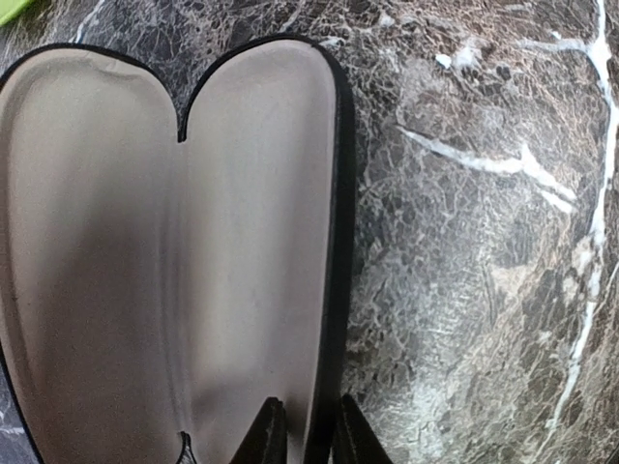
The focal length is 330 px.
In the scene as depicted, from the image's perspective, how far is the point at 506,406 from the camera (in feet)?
0.332

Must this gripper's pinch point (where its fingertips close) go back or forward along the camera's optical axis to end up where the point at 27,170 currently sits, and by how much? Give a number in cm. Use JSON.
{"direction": "back", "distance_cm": 1.8}

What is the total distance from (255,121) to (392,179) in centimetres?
4.6

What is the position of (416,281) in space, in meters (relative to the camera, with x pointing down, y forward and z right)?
(0.016, 0.104, 0.038)

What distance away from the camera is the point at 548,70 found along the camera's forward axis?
0.293 ft

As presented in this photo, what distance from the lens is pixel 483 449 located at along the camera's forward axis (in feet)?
0.340

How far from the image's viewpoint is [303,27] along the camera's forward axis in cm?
10.2

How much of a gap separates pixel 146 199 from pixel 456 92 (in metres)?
0.110

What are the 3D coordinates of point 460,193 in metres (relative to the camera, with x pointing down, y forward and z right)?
(-0.013, 0.099, 0.052)

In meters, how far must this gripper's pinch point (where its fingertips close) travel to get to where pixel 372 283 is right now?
0.045

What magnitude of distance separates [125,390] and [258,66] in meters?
0.119

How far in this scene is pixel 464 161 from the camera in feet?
0.322

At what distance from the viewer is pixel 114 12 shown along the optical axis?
113 mm

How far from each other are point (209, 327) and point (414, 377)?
0.074 m

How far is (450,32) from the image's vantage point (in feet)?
0.310

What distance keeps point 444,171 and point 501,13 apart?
0.070m

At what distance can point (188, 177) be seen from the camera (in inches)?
4.01

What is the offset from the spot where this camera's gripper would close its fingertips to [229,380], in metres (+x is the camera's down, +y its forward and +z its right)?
(-0.004, 0.012, -0.027)

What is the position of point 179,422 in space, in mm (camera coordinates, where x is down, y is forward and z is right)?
(74, 110, -48)

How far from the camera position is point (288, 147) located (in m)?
0.095

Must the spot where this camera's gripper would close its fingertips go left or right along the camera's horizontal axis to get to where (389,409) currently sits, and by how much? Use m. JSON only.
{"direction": "right", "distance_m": 0.030}

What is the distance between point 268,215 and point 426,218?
0.164ft
